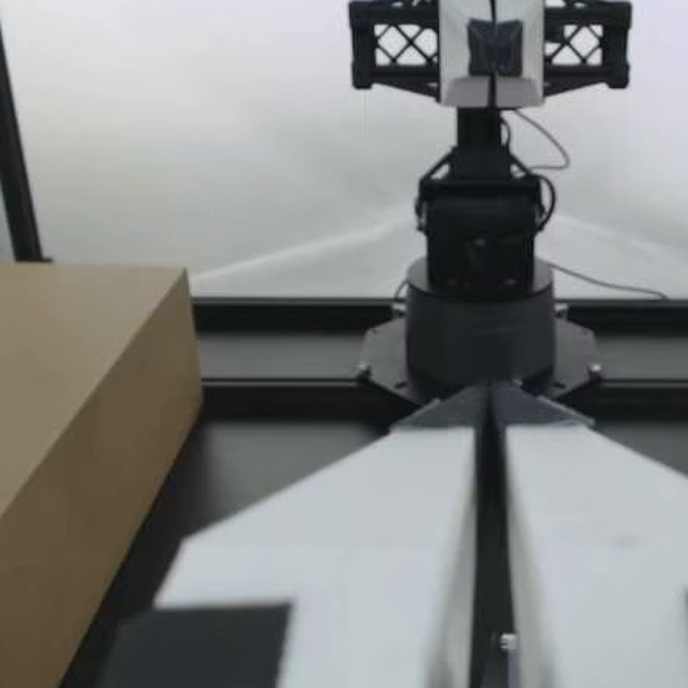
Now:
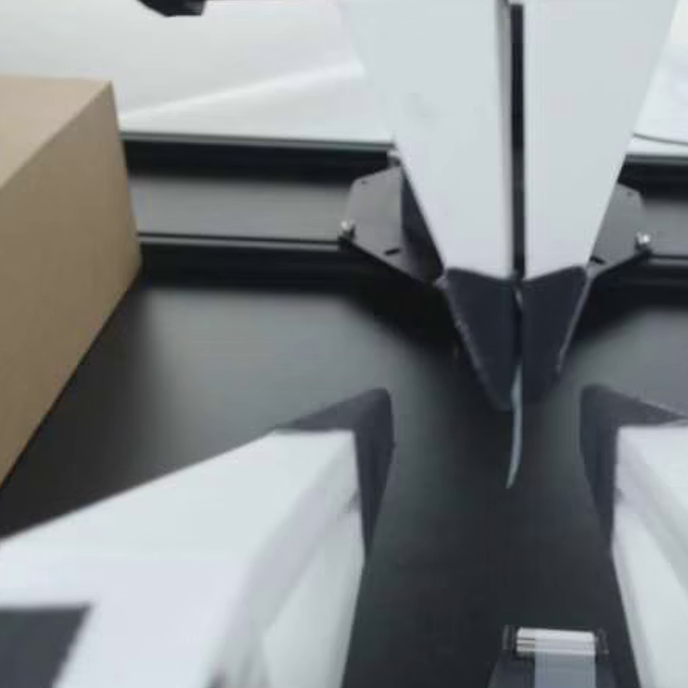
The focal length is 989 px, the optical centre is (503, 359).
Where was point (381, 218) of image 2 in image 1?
[390, 359]
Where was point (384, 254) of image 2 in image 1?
[394, 387]
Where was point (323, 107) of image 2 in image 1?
[336, 269]
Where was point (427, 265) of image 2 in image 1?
[428, 395]
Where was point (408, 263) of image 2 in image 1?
[413, 393]
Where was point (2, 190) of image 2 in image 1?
[124, 354]
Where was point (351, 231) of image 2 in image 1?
[367, 370]
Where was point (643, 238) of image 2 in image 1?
[595, 367]
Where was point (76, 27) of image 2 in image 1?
[138, 215]
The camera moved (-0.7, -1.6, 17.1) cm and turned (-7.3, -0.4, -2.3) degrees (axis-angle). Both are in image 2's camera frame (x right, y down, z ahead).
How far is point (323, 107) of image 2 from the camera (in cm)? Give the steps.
Match in image 1: (336, 269)
Lens distortion: small
Corrected for the turn = (336, 269) rotated by (7.3, 0.4, 2.3) degrees = (346, 133)
Shift in y = 133 - 107 = 26 px
Pixels from centre = 133 - 359 = -226 px
Depth = (focal length * move down - pixels from centre * move ahead) / shift = (989 * (-1.6) - (-226) * 17.1) / 26 = (-1582.4 - (-3864.6)) / 26 = 2282.2 / 26 = 87.8 cm
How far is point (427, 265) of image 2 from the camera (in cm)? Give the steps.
Match in image 1: (428, 395)
Lens distortion: small
Corrected for the turn = (428, 395) rotated by (7.3, 0.4, 2.3) degrees = (436, 266)
Shift in x = 436 - 427 = 9 px, too small to triangulate
Estimated depth ≈ 59.5 cm
